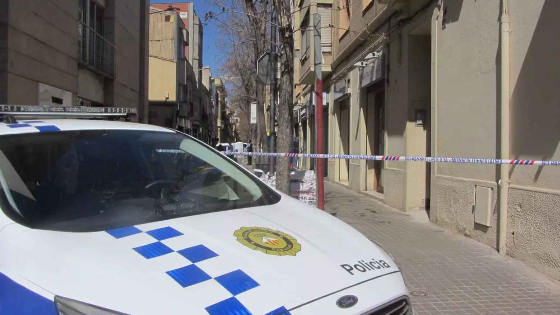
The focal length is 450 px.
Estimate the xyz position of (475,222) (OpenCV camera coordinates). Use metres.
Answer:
(2.91, 0.96, 6.59)

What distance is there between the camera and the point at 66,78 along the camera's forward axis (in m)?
12.5

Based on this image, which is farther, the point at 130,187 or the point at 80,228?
the point at 130,187

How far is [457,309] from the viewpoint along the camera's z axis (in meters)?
4.19

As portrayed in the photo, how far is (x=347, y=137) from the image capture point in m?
15.7

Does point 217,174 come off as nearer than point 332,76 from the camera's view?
Yes

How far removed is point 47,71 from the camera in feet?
37.2

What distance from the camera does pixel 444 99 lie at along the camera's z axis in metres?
7.63

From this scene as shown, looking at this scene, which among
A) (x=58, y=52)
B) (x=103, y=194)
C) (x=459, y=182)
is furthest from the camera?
(x=58, y=52)

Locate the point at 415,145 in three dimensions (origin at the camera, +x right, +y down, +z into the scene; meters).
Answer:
(2.82, -0.25, 9.22)

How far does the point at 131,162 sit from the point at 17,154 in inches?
26.1

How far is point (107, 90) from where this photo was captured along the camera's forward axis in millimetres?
16383

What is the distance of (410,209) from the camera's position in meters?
9.19

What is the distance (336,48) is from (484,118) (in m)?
9.65

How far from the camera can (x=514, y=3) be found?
227 inches

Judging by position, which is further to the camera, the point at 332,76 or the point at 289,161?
the point at 332,76

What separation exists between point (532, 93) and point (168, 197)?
15.7ft

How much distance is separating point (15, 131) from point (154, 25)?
30.2 m

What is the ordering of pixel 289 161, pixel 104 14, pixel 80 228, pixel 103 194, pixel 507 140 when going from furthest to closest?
pixel 104 14
pixel 289 161
pixel 507 140
pixel 103 194
pixel 80 228

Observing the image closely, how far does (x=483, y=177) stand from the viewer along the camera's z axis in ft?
21.2

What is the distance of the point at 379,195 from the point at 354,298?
9.56 m

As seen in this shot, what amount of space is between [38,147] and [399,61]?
26.8ft

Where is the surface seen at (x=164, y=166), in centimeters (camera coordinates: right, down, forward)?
(-84, 6, 325)
